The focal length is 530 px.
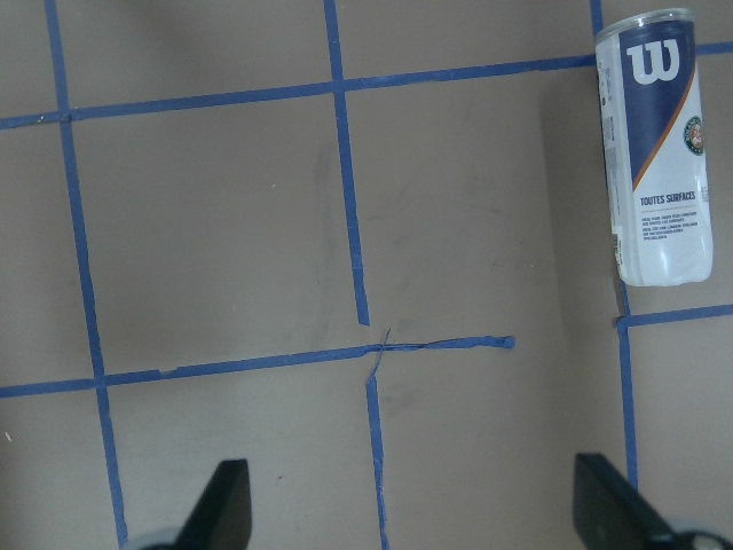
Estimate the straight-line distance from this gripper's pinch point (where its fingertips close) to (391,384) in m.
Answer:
0.338

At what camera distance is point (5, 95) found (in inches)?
18.27

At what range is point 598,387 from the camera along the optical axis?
1.644ft

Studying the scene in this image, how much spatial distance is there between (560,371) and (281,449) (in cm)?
27.1

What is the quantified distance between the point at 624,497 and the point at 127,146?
0.474 metres

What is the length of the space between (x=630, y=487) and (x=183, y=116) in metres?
0.455

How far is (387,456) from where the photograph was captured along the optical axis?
50.0 centimetres

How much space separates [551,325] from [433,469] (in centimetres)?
17.4

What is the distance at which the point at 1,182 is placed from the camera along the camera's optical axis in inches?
18.47

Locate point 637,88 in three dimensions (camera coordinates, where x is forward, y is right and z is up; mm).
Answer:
(419, 212, 147)

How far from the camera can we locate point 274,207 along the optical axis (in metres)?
0.480

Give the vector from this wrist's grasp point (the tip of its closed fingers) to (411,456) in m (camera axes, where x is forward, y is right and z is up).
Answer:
(0.340, 0.028, -0.113)

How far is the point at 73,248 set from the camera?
1.560ft

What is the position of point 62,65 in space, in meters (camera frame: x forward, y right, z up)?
(0.464, -0.268, 0.183)

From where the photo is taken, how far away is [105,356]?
484 mm

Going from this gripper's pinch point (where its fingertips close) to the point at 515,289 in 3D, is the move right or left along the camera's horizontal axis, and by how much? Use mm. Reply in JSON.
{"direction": "right", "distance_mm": 124}

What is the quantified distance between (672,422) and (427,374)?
0.240 m

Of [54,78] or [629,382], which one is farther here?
[629,382]

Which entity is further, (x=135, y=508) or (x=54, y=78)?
(x=135, y=508)

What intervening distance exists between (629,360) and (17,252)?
22.35 inches

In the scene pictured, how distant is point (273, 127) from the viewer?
0.474 m

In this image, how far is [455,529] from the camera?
1.663ft

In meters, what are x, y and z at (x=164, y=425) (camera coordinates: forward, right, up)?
(0.491, -0.188, -0.139)

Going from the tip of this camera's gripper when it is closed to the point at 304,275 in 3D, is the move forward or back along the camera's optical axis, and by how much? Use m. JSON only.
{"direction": "forward", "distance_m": 0.325}
